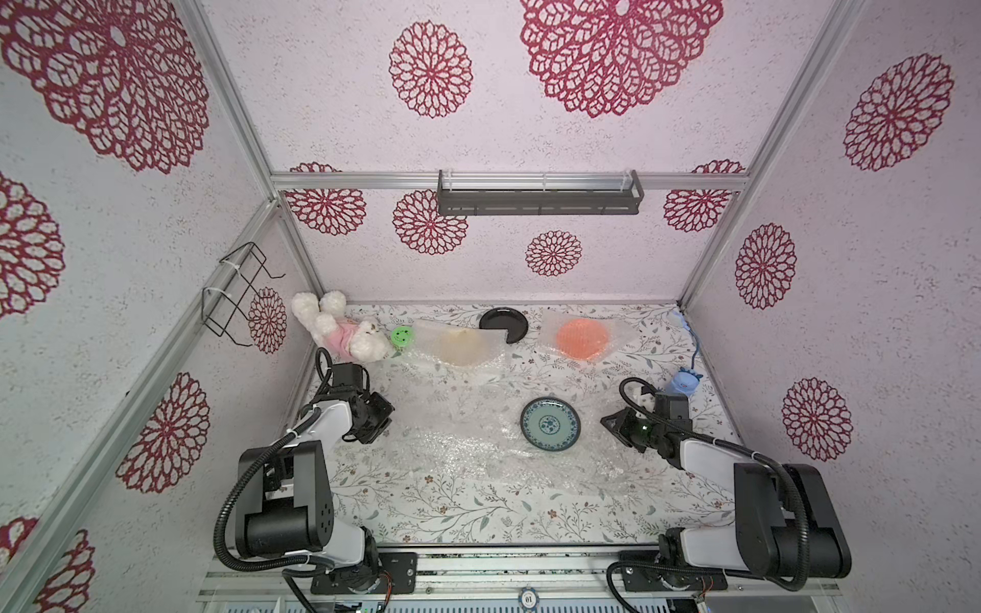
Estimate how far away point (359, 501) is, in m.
0.845
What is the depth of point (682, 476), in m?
0.884
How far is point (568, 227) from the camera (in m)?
1.071
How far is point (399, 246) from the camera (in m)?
1.113
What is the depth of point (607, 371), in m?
1.070
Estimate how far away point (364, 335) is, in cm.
101.9
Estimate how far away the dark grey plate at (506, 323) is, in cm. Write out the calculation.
Opposite edges: (486, 313), (527, 333)
Actual size ≈ 14.3 cm
Apparent size = sqrt((527 - 486)^2 + (333 - 313)^2) = 46 px
Focal length ≈ 380 px
Distance from the camera = focal length * actual size / apparent size = 380 * 14.3 / 46 = 118.1 cm
